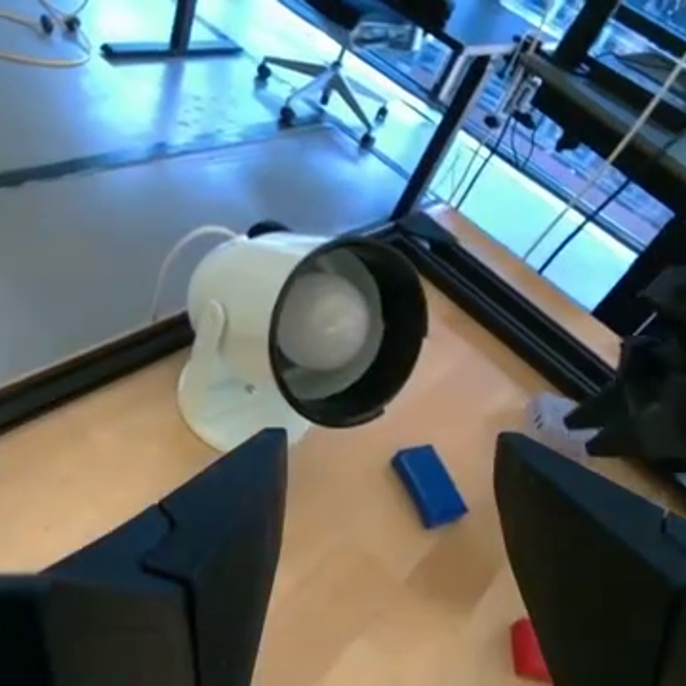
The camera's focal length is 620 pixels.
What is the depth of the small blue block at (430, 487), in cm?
47.5
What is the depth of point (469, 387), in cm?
59.2
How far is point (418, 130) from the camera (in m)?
3.259
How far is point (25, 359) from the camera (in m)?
1.468
